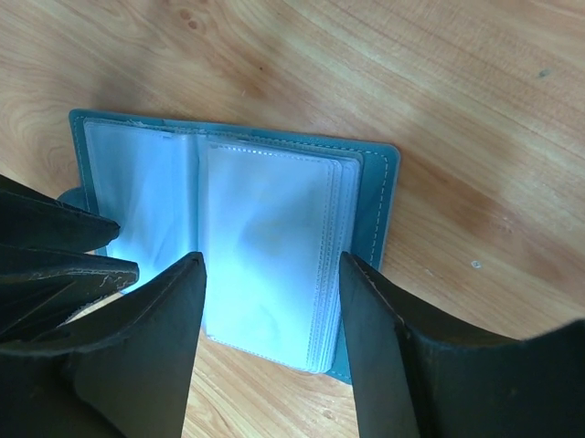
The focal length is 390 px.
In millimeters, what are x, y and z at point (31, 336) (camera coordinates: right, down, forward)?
(-108, 49, 156)

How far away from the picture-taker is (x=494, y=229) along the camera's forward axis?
0.449 feet

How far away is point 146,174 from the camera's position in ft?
0.577

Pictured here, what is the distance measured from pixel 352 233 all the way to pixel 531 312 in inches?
2.65

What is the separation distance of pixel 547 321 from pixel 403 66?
101mm

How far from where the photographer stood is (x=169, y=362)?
0.097 meters

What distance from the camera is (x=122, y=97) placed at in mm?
181

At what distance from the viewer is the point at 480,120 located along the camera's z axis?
128 millimetres

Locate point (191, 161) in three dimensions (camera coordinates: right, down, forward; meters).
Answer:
(-0.043, -0.025, 0.166)

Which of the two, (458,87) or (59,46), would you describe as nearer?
(458,87)

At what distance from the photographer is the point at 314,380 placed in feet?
0.617

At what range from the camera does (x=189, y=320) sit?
120mm

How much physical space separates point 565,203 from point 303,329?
105 millimetres

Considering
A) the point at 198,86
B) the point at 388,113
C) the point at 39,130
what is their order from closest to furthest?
the point at 388,113 < the point at 198,86 < the point at 39,130

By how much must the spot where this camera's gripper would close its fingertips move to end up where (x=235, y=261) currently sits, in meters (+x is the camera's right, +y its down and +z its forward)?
(-0.011, 0.001, 0.019)

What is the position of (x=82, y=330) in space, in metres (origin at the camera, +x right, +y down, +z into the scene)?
(-0.042, 0.022, 0.075)

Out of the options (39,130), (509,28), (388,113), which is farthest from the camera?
(39,130)

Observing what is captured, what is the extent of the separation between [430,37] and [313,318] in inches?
4.40

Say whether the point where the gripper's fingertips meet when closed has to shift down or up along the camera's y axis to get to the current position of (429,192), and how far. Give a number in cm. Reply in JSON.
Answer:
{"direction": "up", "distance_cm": 2.7}

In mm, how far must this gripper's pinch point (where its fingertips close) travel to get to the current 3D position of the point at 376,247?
47

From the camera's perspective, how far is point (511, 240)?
0.136m

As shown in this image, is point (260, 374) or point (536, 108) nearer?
point (536, 108)

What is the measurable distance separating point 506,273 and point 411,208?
0.127 ft

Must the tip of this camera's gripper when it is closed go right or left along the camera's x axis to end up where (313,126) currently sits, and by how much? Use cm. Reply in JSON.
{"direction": "right", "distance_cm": 2.2}

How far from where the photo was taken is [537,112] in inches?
4.80

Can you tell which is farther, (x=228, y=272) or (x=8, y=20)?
(x=8, y=20)

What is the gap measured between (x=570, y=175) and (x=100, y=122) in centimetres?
18.6
